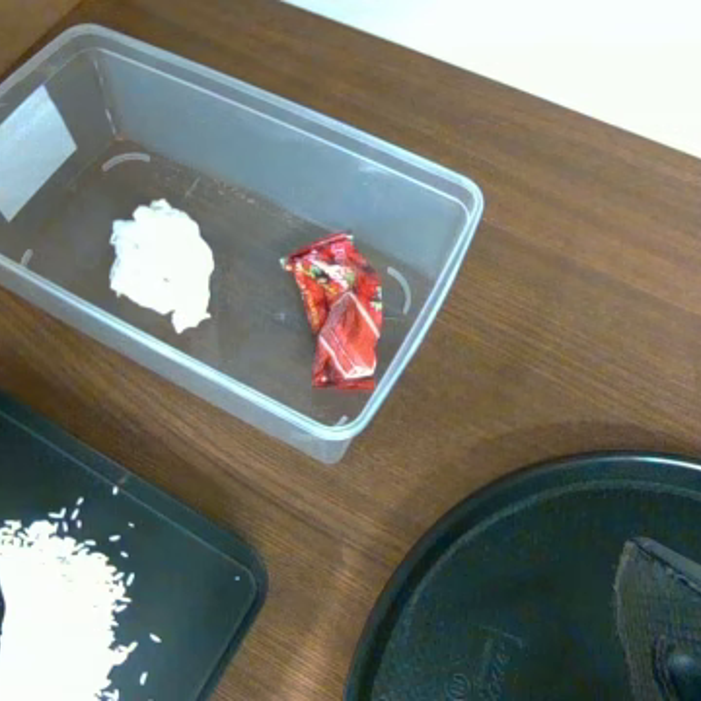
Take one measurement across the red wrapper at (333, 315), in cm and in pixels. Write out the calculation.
True span ≈ 5.2 cm
Endpoints: (308, 322), (380, 304)
Span in the image = √((380 − 308)² + (322 − 304)²) = 74 px
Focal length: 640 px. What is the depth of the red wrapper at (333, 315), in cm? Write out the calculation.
Distance from the camera = focal length × true span / span in the image = 640 × 5.2 / 74 = 45.0 cm
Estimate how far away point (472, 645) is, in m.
0.357
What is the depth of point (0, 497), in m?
0.392
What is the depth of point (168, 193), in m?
0.496
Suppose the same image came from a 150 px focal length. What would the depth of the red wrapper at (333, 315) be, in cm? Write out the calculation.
Distance from the camera = focal length × true span / span in the image = 150 × 5.2 / 74 = 10.5 cm
